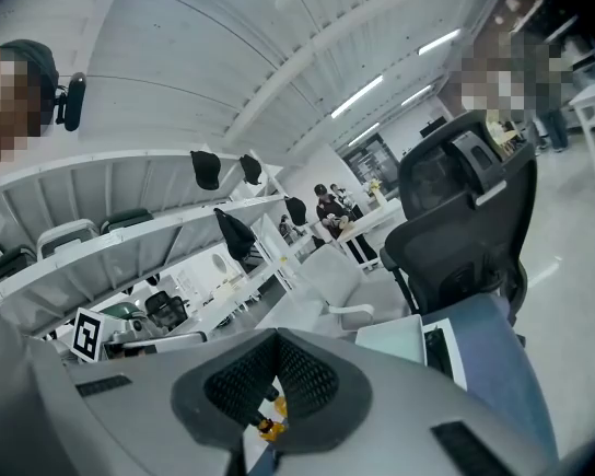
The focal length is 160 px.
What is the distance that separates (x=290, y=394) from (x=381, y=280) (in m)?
1.325

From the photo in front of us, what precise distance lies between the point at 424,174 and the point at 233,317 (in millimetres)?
3894

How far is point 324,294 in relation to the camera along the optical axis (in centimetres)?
104.0

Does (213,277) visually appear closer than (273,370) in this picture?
No

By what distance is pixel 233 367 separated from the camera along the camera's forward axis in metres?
0.057

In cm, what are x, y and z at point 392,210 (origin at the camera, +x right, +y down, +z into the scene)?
(100.4, -29.6, 165.2)

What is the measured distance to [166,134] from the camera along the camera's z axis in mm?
1403

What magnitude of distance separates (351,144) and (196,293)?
6237 millimetres

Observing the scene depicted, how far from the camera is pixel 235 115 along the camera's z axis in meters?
1.948

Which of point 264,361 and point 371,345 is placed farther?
point 371,345

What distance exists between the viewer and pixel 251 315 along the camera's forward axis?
306.1cm

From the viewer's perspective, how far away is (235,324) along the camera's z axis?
9.780ft

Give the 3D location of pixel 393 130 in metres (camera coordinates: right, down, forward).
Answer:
(2.891, -3.196, 4.206)

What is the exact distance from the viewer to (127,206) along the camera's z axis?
0.745 meters

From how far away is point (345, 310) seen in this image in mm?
906

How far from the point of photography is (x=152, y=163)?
66.7 cm

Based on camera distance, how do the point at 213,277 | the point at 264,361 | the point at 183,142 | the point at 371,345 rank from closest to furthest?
the point at 264,361 < the point at 371,345 < the point at 183,142 < the point at 213,277

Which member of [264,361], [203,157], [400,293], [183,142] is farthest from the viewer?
[183,142]

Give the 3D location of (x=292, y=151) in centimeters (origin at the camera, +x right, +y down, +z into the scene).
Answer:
(-9.1, -216.7, 391.9)

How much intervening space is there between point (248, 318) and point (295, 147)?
4.082m

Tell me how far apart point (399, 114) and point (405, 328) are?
6094 mm

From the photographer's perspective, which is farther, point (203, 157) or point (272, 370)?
point (203, 157)

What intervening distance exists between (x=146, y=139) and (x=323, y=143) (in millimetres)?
4268
